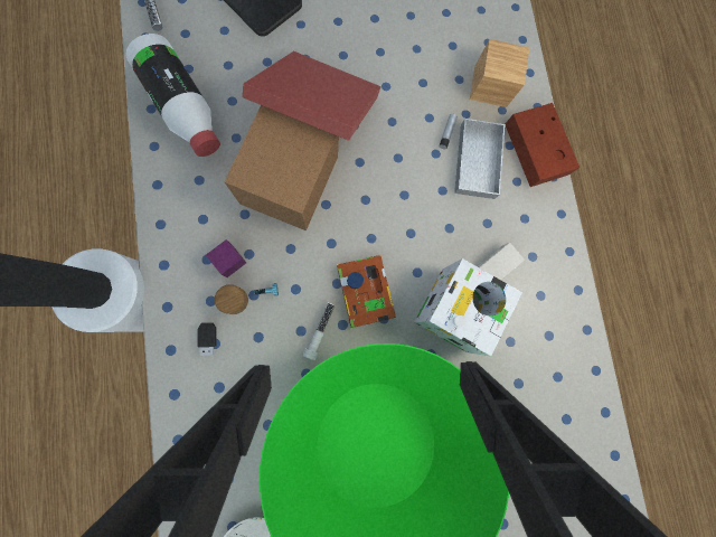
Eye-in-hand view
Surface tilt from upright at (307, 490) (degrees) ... 31
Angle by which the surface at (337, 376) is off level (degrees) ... 60
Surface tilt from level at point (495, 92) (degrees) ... 90
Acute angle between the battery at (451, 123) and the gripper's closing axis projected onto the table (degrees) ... 70
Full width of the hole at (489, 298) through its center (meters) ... 0.03
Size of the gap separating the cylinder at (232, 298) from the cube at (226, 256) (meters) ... 0.01
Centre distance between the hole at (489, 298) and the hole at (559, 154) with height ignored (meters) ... 0.21
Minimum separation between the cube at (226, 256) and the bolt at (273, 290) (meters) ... 0.03
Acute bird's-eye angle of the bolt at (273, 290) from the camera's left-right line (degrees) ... 9
